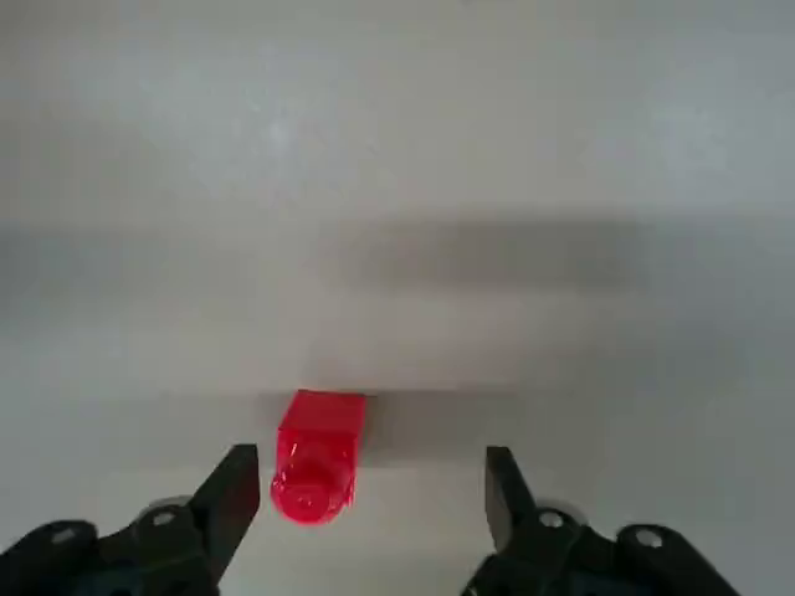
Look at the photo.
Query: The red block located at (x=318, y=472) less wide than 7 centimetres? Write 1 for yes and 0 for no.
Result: 1
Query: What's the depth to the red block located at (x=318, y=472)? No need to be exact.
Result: Depth: 17 centimetres.
